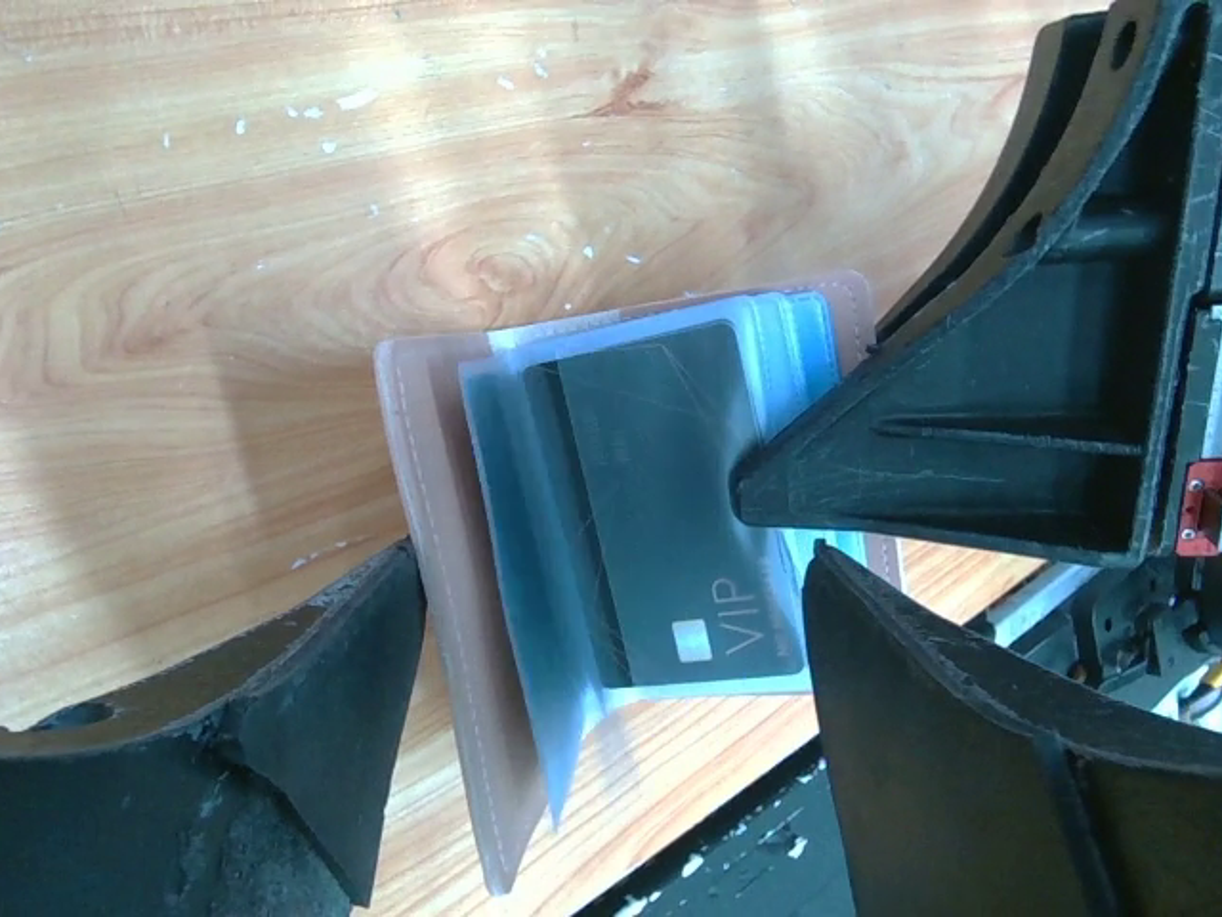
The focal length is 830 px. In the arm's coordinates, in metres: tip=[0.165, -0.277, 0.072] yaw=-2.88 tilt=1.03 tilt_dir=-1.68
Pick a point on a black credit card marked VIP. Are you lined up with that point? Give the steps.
Black credit card marked VIP: at (659, 497)
Where the gripper would land if it went straight down: (536, 551)
Error right in the picture ≈ 0.032 m
Error up in the picture ≈ 0.012 m
Picture right, in the arm's axes = (cos(yaw), sin(yaw)) = (cos(-2.88), sin(-2.88)) = (-0.966, -0.259)
Picture up, in the arm's axes = (-sin(yaw), cos(yaw)) = (0.259, -0.966)
Move = error right * picture right + error up * picture up = 0.032 * (-0.966, -0.259) + 0.012 * (0.259, -0.966) = (-0.028, -0.020) m
Target = tip + move = (0.165, -0.277) + (-0.028, -0.020) = (0.137, -0.297) m
Length of the move = sqrt((-0.028)^2 + (-0.020)^2) = 0.034 m
Lined up (within 0.02 m)? 0.034 >= 0.02, so no
